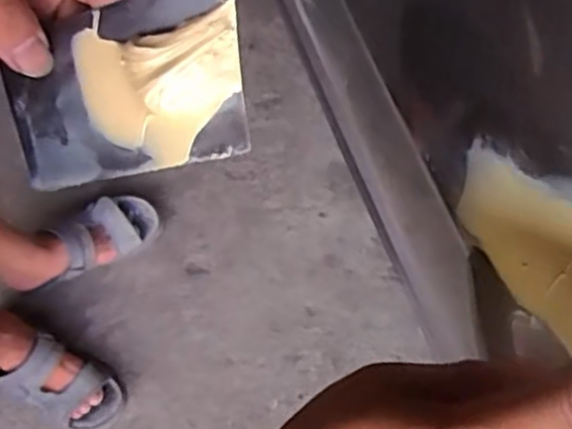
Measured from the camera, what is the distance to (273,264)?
1178 mm

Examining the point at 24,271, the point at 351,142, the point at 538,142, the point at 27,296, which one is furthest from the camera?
the point at 27,296

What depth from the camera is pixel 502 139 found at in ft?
0.946

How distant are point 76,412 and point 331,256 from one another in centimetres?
46.3

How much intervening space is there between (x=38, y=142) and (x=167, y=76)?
0.313 feet

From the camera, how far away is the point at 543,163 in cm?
27.1

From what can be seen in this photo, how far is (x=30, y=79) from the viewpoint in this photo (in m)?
0.336

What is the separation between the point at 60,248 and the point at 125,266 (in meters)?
0.126

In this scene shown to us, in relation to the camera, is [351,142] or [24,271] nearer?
[351,142]

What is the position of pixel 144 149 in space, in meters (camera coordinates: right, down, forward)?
(-0.063, -0.029, 0.316)

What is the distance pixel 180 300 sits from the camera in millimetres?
1151

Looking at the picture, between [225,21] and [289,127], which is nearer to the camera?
[225,21]

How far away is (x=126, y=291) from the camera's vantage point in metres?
1.166

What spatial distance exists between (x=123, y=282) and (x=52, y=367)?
0.554 ft

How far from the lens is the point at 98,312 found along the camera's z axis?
1157mm

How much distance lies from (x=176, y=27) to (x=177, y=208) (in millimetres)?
920

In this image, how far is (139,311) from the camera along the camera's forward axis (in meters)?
1.155

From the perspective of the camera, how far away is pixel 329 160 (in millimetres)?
1209

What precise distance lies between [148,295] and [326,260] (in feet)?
0.976

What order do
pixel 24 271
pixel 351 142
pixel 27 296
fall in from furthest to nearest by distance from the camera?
pixel 27 296, pixel 24 271, pixel 351 142

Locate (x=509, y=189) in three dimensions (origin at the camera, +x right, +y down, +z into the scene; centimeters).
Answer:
(9.4, -1.0, 29.3)

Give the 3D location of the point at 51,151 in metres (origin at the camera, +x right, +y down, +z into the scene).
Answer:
(-0.113, -0.031, 0.345)

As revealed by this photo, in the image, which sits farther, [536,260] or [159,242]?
[159,242]
